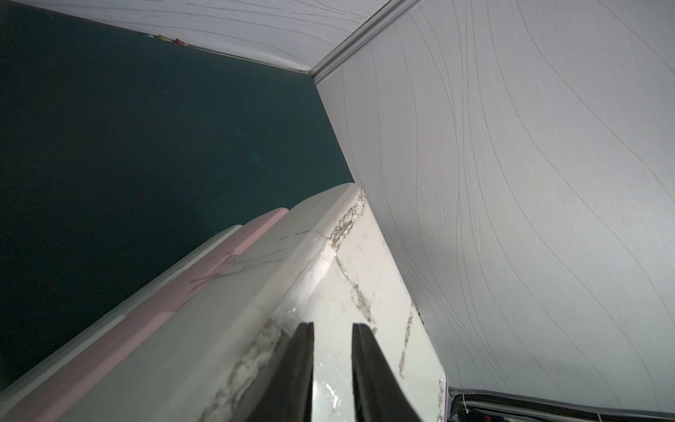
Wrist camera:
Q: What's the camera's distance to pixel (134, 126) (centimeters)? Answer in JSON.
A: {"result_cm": 26.6}
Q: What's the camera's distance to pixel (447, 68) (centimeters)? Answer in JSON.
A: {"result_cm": 52.6}
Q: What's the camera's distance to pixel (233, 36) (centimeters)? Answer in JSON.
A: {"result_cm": 39.2}
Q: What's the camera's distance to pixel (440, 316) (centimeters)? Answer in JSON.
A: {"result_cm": 70.7}
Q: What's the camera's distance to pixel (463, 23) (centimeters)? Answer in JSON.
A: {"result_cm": 48.9}
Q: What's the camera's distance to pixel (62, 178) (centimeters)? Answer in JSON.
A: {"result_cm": 21.3}
